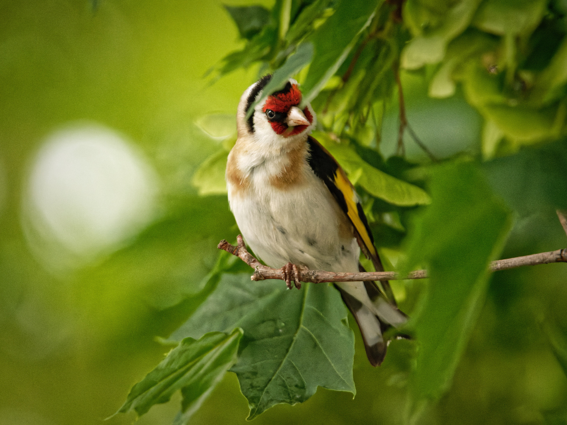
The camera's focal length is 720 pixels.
From where this photo was taken, how far away is the bird seen at (304, 206)? Answer in centimeters. A rough figure will do. Don't use digits.
Answer:
twenty-eight centimetres
how far away is the spot at pixel (251, 296) from the camera in this shot
Answer in centimeters. A rough figure will do. Don't use digits.
Answer:
twenty-six centimetres
the camera and the spot at pixel (116, 270) less than 13 centimetres apart?
Answer:
no
